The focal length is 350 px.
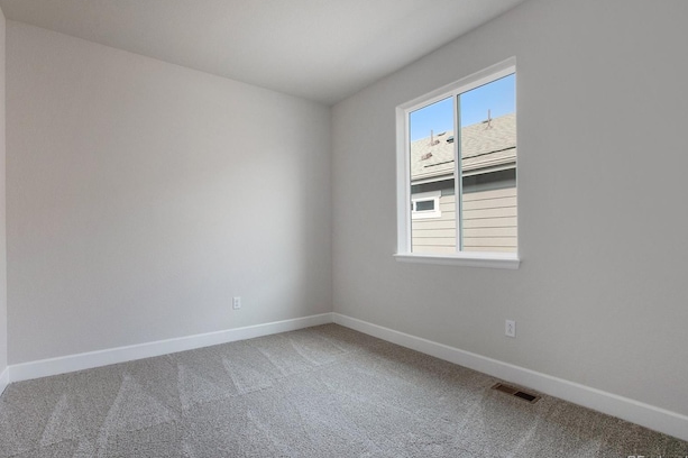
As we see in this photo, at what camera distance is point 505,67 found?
2.59 meters

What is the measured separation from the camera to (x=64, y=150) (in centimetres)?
272

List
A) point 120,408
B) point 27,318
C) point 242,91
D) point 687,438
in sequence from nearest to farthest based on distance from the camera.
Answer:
point 687,438
point 120,408
point 27,318
point 242,91

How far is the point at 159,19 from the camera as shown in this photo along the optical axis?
2568 millimetres

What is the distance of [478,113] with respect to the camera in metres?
2.85

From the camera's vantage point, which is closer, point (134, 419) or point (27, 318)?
point (134, 419)

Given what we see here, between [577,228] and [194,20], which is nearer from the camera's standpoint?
[577,228]

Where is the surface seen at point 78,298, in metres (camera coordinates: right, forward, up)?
(-2.08, 2.75, -0.54)

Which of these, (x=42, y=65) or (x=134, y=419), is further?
(x=42, y=65)

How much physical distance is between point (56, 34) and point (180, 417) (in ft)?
9.67

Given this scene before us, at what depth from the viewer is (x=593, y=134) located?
2.08 m

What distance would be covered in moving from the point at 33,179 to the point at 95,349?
1.38 metres

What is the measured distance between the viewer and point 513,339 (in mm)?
2462

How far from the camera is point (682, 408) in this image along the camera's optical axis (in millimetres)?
1757

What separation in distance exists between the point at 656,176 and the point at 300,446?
2.27 metres

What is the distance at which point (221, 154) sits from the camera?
3.49 meters

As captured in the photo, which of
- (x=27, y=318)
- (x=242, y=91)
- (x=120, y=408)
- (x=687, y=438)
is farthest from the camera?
(x=242, y=91)

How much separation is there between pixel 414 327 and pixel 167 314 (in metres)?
2.22

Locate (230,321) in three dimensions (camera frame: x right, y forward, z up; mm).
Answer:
(-1126, 3498, -920)

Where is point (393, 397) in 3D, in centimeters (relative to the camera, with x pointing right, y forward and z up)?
(31, 225, -107)

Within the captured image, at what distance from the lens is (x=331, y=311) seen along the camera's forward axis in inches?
168

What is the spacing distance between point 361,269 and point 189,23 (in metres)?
2.68

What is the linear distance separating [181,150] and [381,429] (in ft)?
9.26
